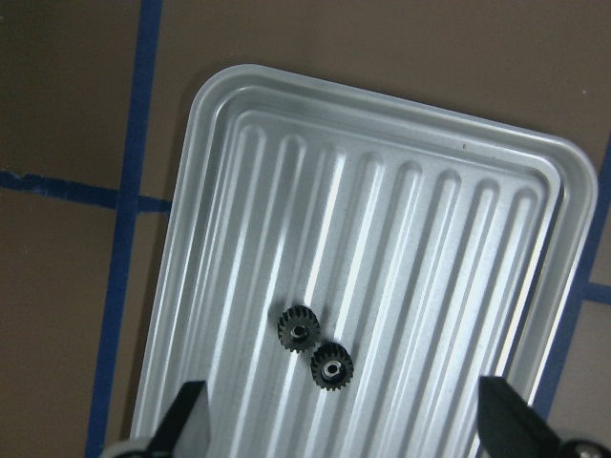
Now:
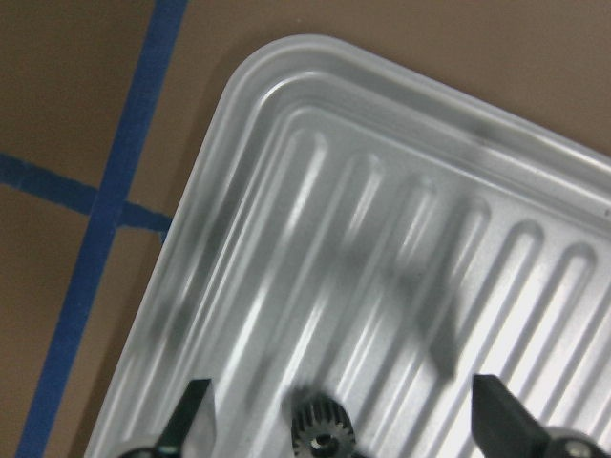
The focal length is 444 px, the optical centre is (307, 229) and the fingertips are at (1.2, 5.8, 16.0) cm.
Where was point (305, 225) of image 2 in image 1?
[262, 190]
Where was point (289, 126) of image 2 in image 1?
[238, 125]
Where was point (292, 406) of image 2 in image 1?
[276, 315]
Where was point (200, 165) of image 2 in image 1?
[183, 163]
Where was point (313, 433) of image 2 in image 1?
[290, 326]
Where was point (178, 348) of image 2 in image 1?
[192, 289]
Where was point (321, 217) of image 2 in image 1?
[271, 182]
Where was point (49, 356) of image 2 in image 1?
[106, 309]
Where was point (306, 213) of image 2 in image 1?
[260, 181]
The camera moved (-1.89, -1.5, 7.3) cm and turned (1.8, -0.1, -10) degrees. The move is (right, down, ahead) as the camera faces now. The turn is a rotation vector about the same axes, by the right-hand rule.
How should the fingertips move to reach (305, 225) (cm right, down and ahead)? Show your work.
In image 1: (262, 190)
Lens distortion: small
With the camera's turn undone = (262, 190) rotated by (-1.8, 0.1, 10) degrees = (269, 197)
Parallax in x = 269 − 305 = -36 px
Pixels from centre = 269 − 307 = -38 px
Depth = (focal length × move right − pixels from centre × move ahead) ÷ parallax = (444 × (-1.89) − (-38) × 7.3) ÷ (-36) = (-839.16 − (-277.4)) ÷ (-36) = -561.76 ÷ (-36) = 15.6 cm
Right of the camera = (x − centre x) × depth ÷ focal length = (305 − 307) × 15.6 ÷ 444 = -0.1 cm
Down from the camera = (y − centre y) × depth ÷ focal length = (225 − 229) × 15.6 ÷ 444 = -0.1 cm
Offset = (right, down, depth) − fingertips = (-0.1, -0.1, 15.6) − (1.2, 5.8, 16.0) = (-1.3, -5.9, -0.4) cm
Between the fingers? no
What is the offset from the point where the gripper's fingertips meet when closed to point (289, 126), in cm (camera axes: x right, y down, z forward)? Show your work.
In image 1: (238, 125)
Lens distortion: small
With the camera's turn undone = (238, 125) rotated by (-1.8, 0.1, 10) degrees = (257, 129)
Parallax in x = 257 − 289 = -32 px
Pixels from centre = 257 − 307 = -50 px
Depth = (focal length × move right − pixels from centre × move ahead) ÷ parallax = (444 × (-1.89) − (-50) × 7.3) ÷ (-32) = (-839.16 − (-365)) ÷ (-32) = -474.16 ÷ (-32) = 14.8 cm
Right of the camera = (x − centre x) × depth ÷ focal length = (289 − 307) × 14.8 ÷ 444 = -0.6 cm
Down from the camera = (y − centre y) × depth ÷ focal length = (126 − 229) × 14.8 ÷ 444 = -3.4 cm
Offset = (right, down, depth) − fingertips = (-0.6, -3.4, 14.8) − (1.2, 5.8, 16.0) = (-1.8, -9.2, -1.2) cm
Between the fingers? no
